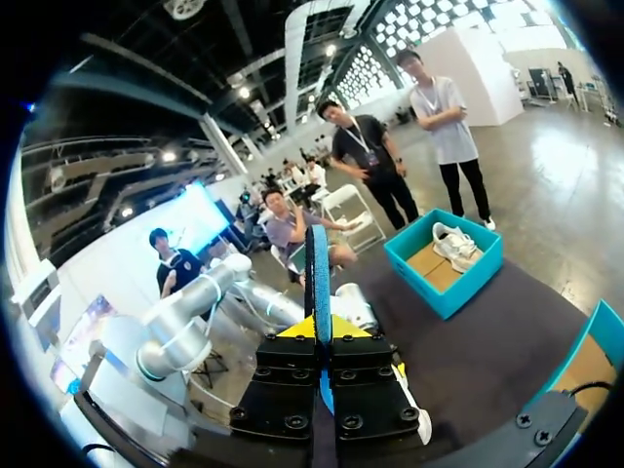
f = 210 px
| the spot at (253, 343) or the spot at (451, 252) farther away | the spot at (253, 343) |
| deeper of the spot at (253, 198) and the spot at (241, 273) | the spot at (253, 198) |
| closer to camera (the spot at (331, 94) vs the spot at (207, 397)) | the spot at (207, 397) |
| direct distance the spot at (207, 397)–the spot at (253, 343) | 3.8 feet |
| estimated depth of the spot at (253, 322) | 5.8 feet |
